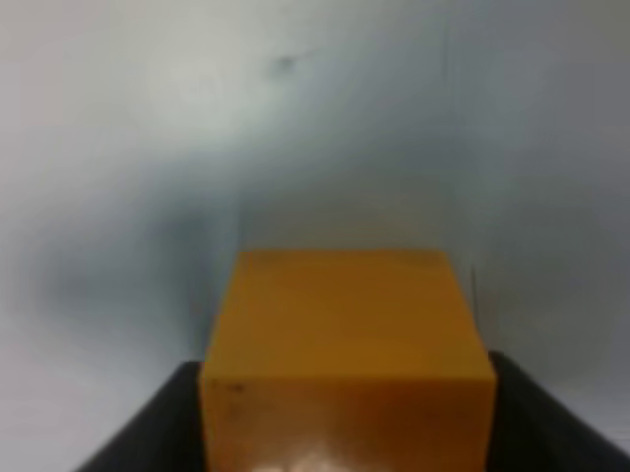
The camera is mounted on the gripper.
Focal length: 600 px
Q1. Camera-to-point <86, 336> range (cm)?
A1. approximately 12.2 centimetres

Q2. Estimate depth: point <467, 326>. (Unit: cm)
A2. approximately 10.1 centimetres

Q3. Let me check the distance from point <86, 336> to point <45, 287>. (Unit: cm)
A3. approximately 1.3 centimetres

Q4. distance camera point <364, 178>
(Unit: cm)
A4. approximately 11.0 centimetres

Q5. How far do you reckon point <466, 294> is from point <467, 326> (cm)?
A5. approximately 1.9 centimetres

